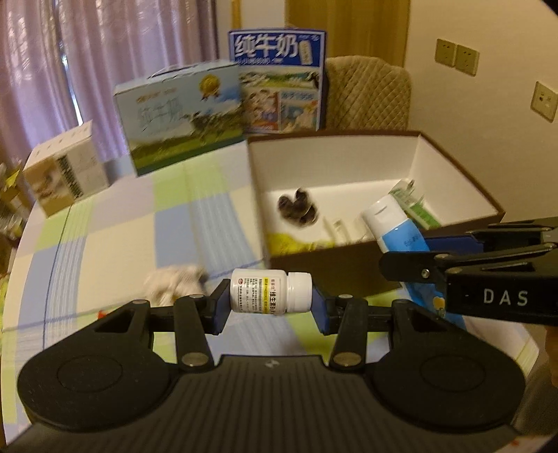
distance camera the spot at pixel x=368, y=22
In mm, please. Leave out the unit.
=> 619
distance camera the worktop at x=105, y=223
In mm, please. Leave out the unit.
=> 427
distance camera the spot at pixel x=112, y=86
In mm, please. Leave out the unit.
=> 1080
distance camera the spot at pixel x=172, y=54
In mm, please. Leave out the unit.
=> 1118
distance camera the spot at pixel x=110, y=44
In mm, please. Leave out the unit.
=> 920
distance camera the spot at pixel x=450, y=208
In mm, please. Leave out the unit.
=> 392
